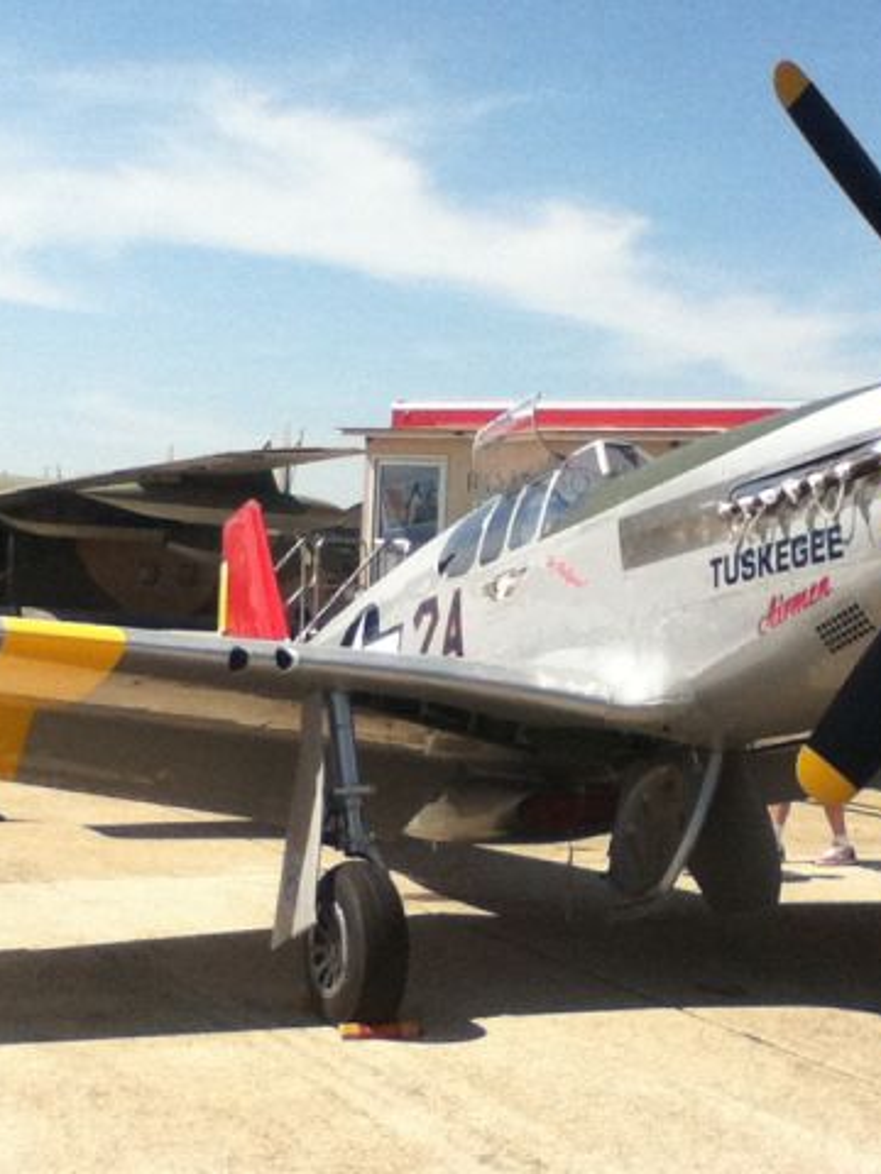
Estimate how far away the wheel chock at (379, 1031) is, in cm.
489.8
